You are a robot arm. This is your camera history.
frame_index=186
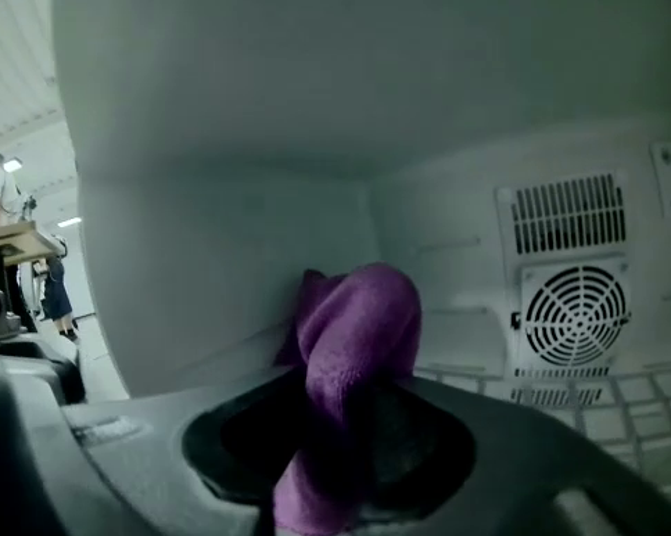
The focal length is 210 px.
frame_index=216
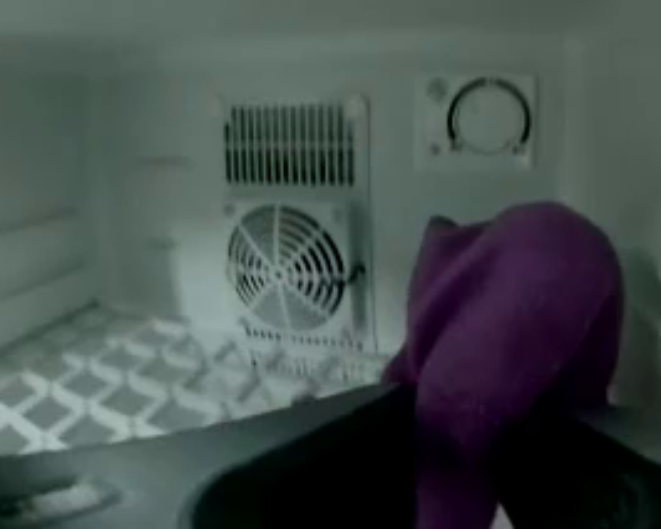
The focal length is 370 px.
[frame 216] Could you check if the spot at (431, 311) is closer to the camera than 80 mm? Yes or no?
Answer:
No
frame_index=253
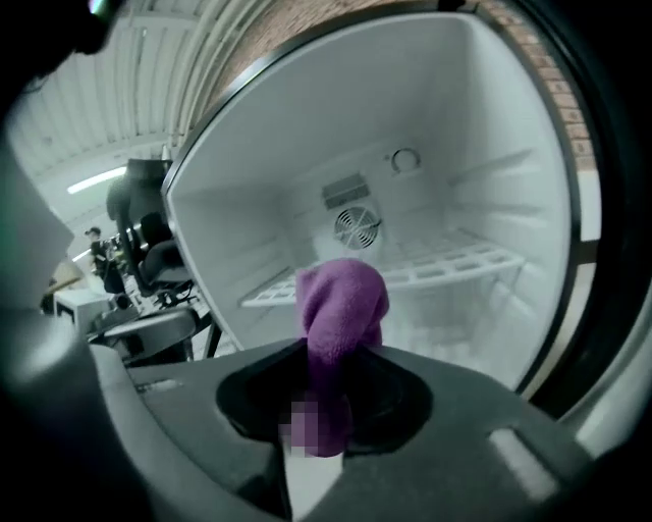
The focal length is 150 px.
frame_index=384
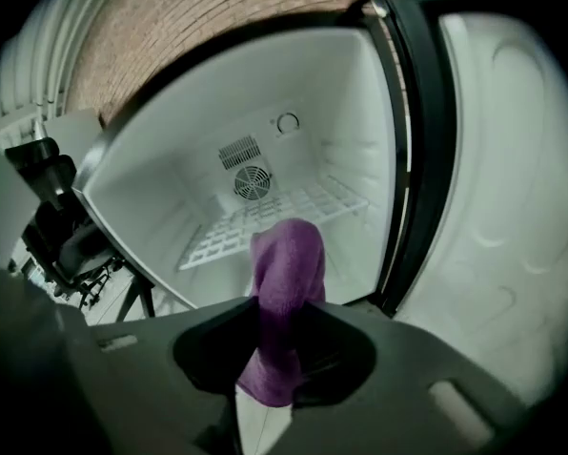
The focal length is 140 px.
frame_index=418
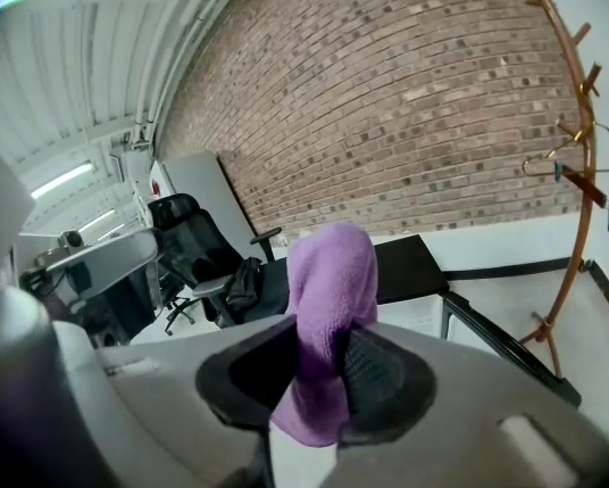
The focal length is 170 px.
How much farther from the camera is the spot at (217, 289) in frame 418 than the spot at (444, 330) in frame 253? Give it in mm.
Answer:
293 mm
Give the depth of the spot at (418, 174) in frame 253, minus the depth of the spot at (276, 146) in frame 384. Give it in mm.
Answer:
-69 mm
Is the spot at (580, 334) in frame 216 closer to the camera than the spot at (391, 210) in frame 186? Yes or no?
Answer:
Yes
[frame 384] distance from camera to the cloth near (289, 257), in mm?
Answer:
Roughly 92 mm
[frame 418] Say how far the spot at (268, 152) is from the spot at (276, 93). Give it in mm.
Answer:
Roughly 406 mm
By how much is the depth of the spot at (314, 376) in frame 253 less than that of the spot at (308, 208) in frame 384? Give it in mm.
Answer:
117 mm
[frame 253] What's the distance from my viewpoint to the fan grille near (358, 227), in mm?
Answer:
Roughly 273 mm
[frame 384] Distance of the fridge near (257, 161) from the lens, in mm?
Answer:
Roughly 290 mm
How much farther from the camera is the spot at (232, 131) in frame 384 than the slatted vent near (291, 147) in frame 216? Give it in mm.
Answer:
39 mm
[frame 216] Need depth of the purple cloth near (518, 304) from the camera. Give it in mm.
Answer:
Roughly 79 mm
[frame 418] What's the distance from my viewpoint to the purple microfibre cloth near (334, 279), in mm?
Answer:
Roughly 92 mm
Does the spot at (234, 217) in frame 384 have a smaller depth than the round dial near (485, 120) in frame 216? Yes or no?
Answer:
No
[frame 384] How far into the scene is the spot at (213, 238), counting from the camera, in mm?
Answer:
Roughly 277 mm
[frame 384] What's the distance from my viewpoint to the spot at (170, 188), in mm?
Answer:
Roughly 261 mm
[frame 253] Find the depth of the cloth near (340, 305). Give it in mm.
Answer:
Roughly 87 mm
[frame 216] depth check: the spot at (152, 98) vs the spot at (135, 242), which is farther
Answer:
The spot at (135, 242)
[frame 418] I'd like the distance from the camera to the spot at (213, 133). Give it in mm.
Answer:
Roughly 1329 mm
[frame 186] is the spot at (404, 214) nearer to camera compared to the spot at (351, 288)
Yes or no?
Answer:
No
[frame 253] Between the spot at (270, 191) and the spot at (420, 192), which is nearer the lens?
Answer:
The spot at (420, 192)
